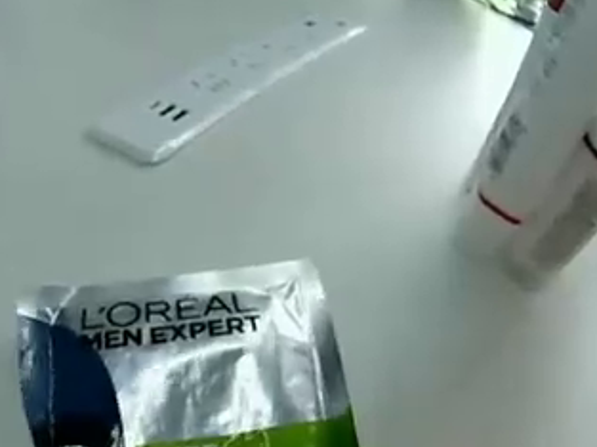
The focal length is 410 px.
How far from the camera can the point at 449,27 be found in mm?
467

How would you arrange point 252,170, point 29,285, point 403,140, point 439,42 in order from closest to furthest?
point 29,285 < point 252,170 < point 403,140 < point 439,42

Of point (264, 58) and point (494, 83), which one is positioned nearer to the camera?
point (264, 58)

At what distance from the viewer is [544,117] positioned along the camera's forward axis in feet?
0.412

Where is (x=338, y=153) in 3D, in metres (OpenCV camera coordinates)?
(0.022, -0.038, 0.219)

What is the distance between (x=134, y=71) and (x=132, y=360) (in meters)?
0.214

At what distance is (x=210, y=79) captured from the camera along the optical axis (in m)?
0.257

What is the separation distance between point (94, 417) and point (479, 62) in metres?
0.463

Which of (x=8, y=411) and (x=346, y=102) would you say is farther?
(x=346, y=102)

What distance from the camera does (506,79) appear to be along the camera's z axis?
0.381 m

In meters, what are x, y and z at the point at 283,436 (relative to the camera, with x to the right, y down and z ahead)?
(-0.003, 0.066, 0.115)

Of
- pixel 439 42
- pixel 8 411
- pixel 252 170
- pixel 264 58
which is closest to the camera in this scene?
pixel 8 411

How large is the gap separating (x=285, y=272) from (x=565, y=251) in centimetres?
12.8

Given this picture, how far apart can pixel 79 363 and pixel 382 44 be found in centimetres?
35.7

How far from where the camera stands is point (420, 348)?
0.148 m

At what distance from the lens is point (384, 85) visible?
0.290m

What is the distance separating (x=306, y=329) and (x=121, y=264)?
3.04 inches

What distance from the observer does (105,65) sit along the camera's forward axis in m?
0.261

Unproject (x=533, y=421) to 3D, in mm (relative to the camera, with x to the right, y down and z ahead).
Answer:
(104, 74, 135)

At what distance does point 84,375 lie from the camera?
114 mm

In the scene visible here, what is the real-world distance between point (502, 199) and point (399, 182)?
66mm

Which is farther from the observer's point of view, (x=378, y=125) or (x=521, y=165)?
(x=378, y=125)

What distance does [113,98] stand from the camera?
0.230 m
